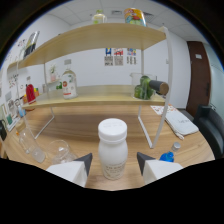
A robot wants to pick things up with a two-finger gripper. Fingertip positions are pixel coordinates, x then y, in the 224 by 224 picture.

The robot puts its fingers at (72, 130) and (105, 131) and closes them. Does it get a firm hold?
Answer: No

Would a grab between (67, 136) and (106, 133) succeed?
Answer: No

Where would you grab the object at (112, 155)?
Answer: [[92, 144], [133, 143]]

